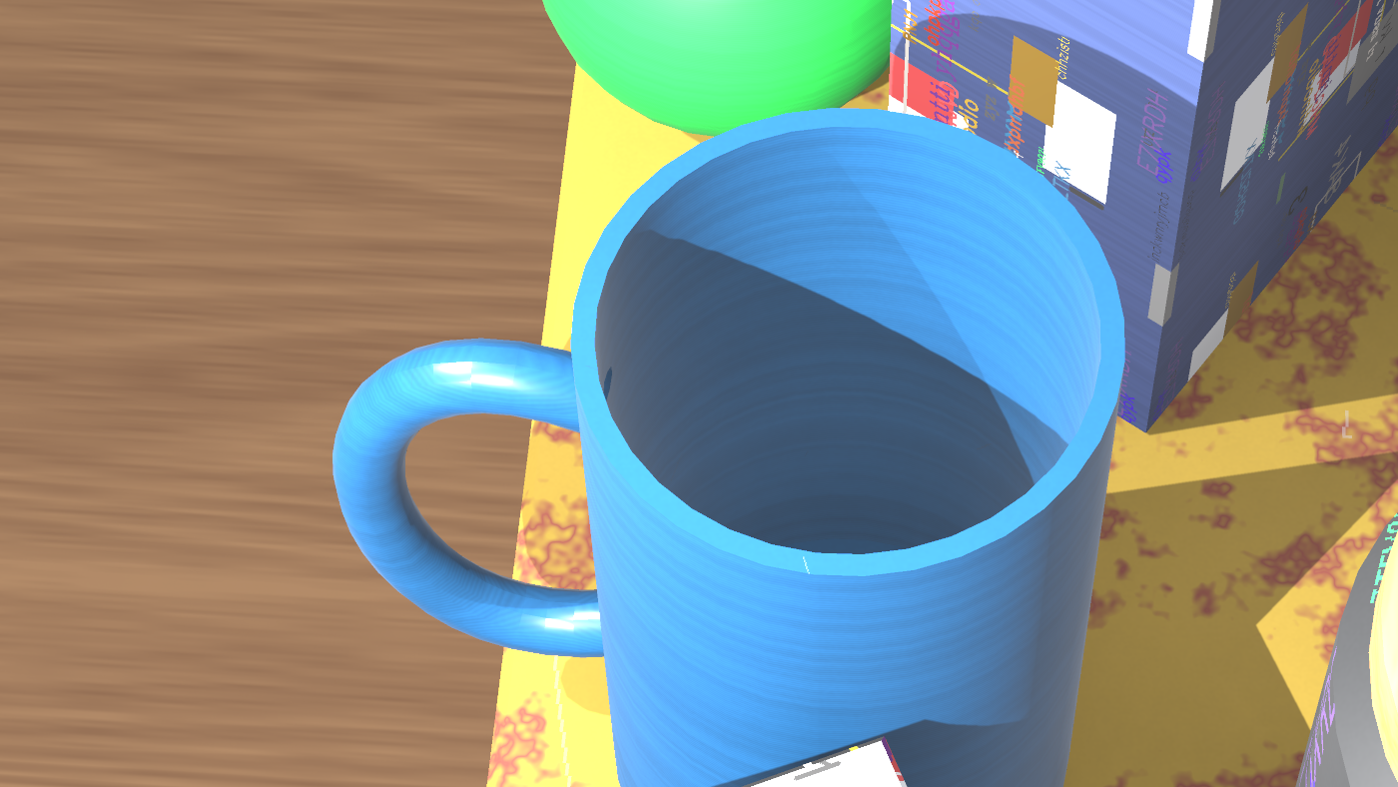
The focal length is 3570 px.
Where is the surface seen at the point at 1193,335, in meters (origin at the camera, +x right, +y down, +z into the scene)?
(0.078, -0.009, 0.562)

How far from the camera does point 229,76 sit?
4.818ft

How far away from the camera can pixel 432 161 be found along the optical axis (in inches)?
56.83

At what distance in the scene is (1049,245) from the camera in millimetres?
462

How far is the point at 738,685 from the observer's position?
461mm

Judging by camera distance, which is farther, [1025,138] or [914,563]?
[1025,138]

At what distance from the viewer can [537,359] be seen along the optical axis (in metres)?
0.47

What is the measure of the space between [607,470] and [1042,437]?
8.2 cm

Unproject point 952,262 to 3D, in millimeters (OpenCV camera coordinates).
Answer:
(34, -18, 484)

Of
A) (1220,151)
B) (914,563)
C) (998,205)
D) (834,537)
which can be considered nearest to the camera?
(914,563)

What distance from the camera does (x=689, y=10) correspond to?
1.822 feet

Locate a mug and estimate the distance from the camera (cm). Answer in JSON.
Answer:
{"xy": [808, 416], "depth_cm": 52.6}

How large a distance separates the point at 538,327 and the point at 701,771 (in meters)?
0.92

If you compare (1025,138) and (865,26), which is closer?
(1025,138)

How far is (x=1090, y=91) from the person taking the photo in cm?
50.9

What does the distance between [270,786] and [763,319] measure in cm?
83.1

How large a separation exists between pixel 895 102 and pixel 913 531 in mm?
66

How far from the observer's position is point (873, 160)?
0.47m
